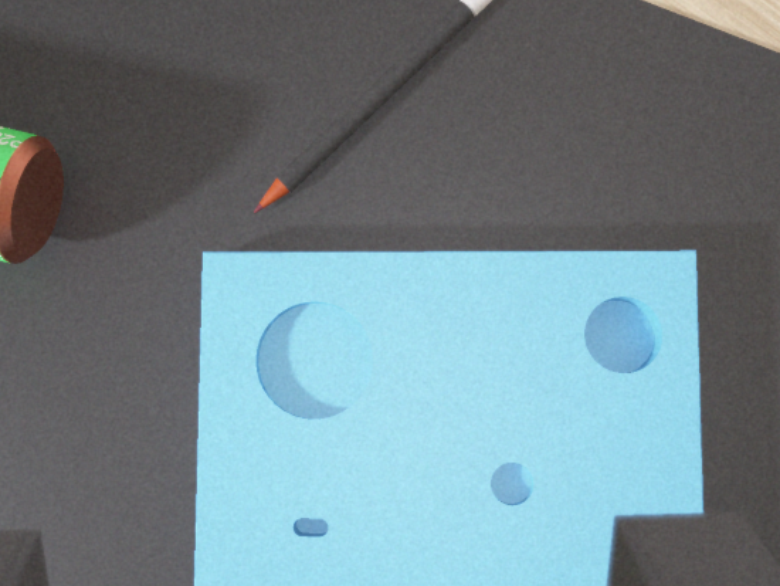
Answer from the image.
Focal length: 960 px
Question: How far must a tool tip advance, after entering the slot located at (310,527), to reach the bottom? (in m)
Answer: 0.01

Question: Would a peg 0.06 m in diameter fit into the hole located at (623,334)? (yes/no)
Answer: no

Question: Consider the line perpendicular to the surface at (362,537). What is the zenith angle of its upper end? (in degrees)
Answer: 0

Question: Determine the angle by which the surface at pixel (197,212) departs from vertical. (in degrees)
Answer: 90

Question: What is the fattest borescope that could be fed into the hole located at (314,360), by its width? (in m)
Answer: 0.05

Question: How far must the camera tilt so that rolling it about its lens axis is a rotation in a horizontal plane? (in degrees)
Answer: 7

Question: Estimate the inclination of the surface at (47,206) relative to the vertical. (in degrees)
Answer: 0

